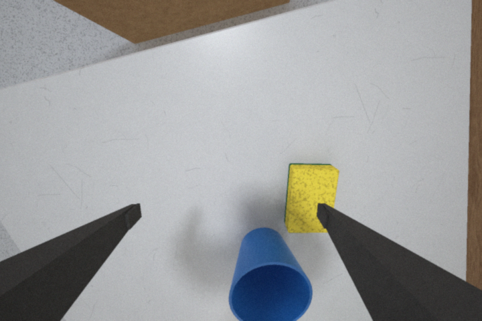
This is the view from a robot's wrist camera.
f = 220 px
TCP to the surface at column 363, row 318 along tool axis ... 16 cm
sideways alignment to the cup ... 4 cm right
camera-to-cup distance ... 29 cm
L/R of the sponge w.r.t. gripper ... right
in-plane offset from the tool axis to the surface at column 363, row 318 ... 20 cm right and 28 cm down
wrist frame vert delta from the tool axis to the cup ... 17 cm down
the surface at column 431, row 16 alignment move from the gripper axis ... 22 cm right and 16 cm up
